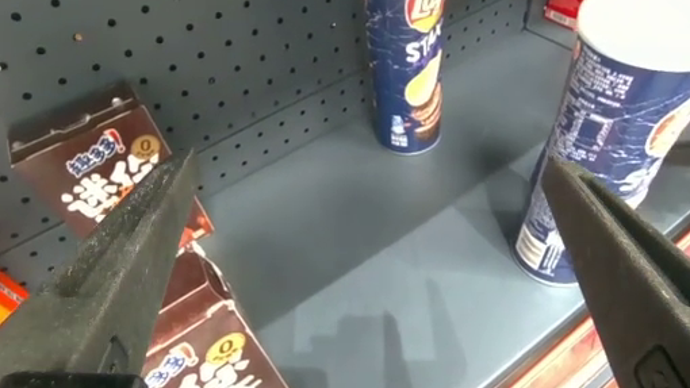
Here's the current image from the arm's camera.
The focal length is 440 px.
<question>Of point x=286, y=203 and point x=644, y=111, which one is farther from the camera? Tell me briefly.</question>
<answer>point x=286, y=203</answer>
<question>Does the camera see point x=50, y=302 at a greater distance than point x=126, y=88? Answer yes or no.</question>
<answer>no</answer>
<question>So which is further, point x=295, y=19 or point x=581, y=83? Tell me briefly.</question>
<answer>Point x=295, y=19, it's more distant.</answer>
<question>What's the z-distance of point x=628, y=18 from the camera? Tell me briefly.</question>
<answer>0.219 m or so.</answer>
